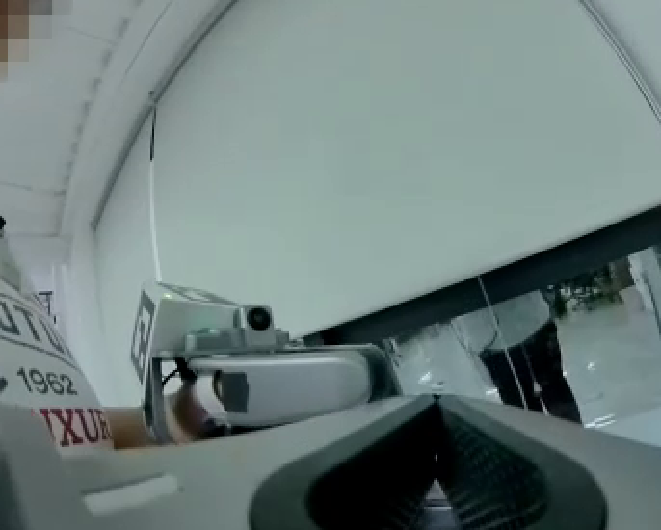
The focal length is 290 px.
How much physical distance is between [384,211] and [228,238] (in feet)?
2.033

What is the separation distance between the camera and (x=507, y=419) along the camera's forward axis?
2.74 inches

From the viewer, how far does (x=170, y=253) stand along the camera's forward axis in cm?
136.9

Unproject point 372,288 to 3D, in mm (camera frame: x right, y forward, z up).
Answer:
(100, 711, -56)

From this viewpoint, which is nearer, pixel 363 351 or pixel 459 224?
pixel 363 351

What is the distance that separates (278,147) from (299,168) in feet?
0.401

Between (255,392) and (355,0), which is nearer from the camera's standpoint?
(255,392)

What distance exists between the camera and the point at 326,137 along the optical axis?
79.3 cm

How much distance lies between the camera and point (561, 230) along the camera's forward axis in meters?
0.434

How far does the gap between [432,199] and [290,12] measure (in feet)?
2.875

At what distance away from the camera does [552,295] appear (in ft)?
1.777

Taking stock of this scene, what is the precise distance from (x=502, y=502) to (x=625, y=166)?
618mm

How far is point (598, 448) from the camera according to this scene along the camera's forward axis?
43 millimetres

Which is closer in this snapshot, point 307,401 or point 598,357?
point 307,401

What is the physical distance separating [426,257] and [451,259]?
59 mm

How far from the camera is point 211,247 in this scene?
114.6cm

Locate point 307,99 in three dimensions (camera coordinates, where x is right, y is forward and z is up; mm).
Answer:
(-93, 833, 485)

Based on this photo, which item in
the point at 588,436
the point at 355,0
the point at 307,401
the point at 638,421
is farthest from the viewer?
the point at 355,0

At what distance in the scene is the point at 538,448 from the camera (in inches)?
2.04

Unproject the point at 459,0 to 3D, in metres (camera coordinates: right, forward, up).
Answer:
(0.262, 0.530, 0.672)

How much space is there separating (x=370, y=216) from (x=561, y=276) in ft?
1.504

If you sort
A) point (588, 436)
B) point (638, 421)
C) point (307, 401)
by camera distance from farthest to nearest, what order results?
point (638, 421) → point (307, 401) → point (588, 436)

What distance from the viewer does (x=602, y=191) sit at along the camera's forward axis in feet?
1.244
